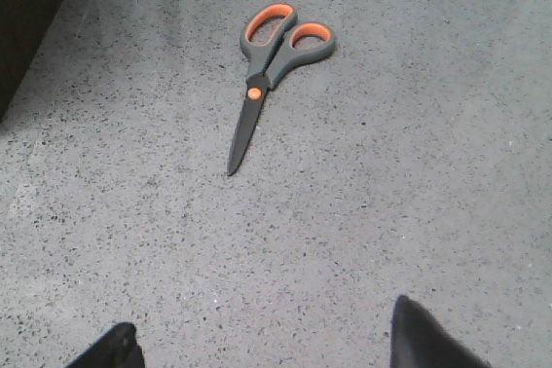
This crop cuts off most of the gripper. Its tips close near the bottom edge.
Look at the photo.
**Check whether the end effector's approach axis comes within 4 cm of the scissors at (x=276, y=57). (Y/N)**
N

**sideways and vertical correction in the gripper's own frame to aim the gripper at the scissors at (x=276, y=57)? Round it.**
1 cm to the right, then 6 cm up

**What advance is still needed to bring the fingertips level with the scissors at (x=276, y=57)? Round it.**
32 cm

